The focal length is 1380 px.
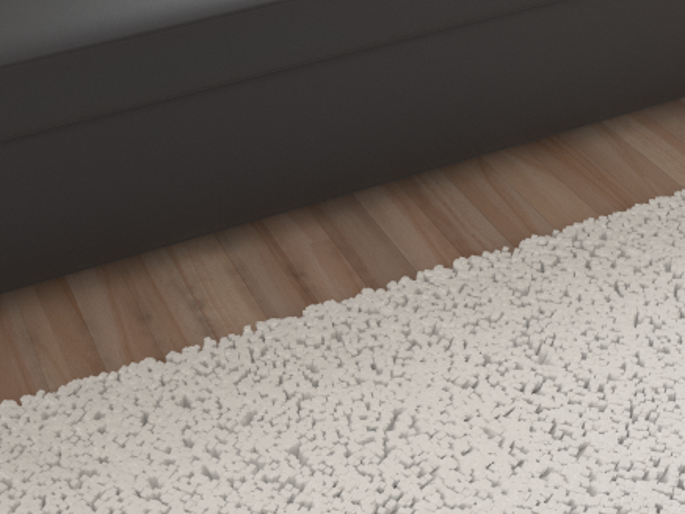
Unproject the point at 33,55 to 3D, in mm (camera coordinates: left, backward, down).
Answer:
(442, -1949, -283)

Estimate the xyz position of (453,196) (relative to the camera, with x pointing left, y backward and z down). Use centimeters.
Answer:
(-19, -243, -10)

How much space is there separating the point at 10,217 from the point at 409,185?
72 cm

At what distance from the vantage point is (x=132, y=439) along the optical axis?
6.35 ft

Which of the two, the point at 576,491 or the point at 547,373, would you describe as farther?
the point at 547,373

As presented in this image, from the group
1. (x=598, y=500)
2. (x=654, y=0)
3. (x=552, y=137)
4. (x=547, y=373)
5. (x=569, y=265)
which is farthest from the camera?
(x=552, y=137)

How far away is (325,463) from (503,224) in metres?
0.63

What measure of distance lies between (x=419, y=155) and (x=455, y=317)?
0.36m

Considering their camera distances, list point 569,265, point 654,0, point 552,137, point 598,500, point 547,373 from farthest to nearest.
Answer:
1. point 552,137
2. point 654,0
3. point 569,265
4. point 547,373
5. point 598,500

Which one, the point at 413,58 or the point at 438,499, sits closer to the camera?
the point at 438,499

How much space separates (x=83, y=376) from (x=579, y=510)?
0.74 metres

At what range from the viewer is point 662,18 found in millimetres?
2418

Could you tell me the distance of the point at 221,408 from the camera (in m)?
1.99

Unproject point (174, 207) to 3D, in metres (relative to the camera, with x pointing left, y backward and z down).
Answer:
(0.27, -2.21, -0.08)

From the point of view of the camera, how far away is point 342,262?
2.29 m

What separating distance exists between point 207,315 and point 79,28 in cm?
50

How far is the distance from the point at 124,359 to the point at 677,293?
0.83m

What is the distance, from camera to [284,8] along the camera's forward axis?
207cm

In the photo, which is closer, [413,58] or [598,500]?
[598,500]

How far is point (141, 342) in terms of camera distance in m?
2.15

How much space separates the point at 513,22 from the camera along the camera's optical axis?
230 cm

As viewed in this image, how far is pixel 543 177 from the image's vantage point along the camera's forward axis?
246 centimetres

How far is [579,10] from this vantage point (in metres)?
2.34
